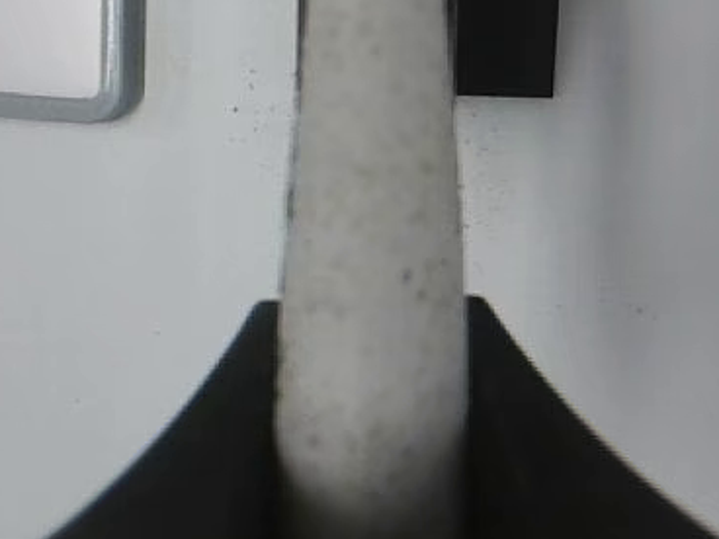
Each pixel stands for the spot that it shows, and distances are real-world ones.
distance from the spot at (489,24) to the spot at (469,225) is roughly six centimetres
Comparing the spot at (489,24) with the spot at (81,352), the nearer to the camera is the spot at (489,24).
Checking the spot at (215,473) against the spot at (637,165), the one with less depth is the spot at (215,473).
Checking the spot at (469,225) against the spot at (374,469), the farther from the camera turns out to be the spot at (469,225).
